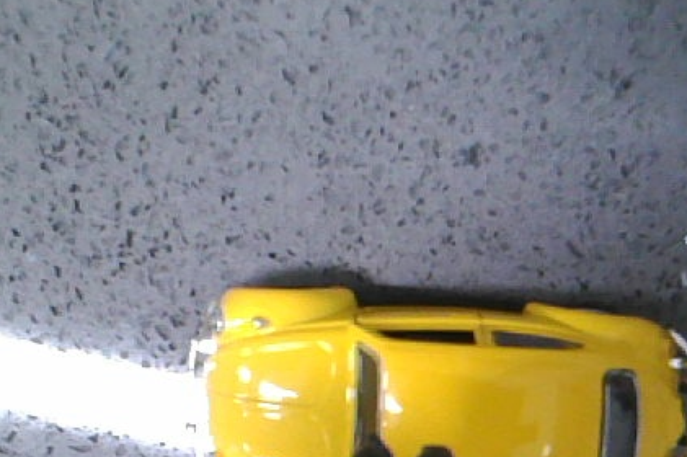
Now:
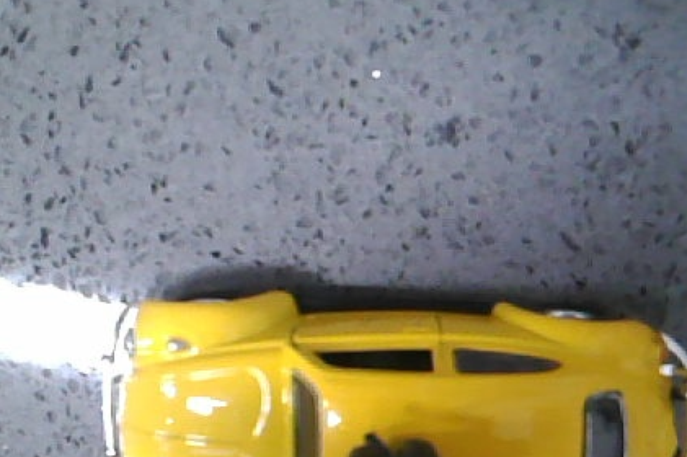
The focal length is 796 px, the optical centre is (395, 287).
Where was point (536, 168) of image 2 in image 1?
[545, 187]
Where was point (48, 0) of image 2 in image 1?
[145, 45]
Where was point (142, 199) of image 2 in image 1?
[213, 208]
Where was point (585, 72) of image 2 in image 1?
[586, 108]
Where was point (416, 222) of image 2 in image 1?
[443, 231]
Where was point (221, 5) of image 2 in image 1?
[285, 51]
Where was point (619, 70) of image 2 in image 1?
[614, 107]
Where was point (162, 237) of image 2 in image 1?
[228, 240]
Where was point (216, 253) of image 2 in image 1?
[272, 254]
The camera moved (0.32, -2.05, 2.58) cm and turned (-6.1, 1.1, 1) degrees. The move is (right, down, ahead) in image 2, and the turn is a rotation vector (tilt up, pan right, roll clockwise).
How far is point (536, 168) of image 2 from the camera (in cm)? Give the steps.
Same point in image 1: (545, 187)
Lens distortion: small
Corrected for the turn = (545, 187) rotated by (6.1, -1.1, -1) degrees = (529, 97)
Parallax in y = 97 - 168 = -71 px
Pixels from centre = 97 - 287 = -190 px
Depth = (focal length * move down - pixels from centre * move ahead) / parallax = (796 * (-2.05) - (-190) * 2.58) / (-71) = (-1631.8 - (-490.2)) / (-71) = -1141.6 / (-71) = 16.1 cm
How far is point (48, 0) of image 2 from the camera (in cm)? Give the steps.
Same point in image 1: (145, 45)
Lens distortion: small
Corrected for the turn = (145, 45) rotated by (6.1, -1.1, -1) degrees = (113, -48)
Parallax in x = 113 - 48 = 65 px
Pixels from centre = 113 - 395 = -282 px
Depth = (focal length * move right - pixels from centre * move ahead) / parallax = (796 * 0.32 - (-282) * 2.58) / 65 = (254.72 - (-727.56)) / 65 = 982.28 / 65 = 15.1 cm
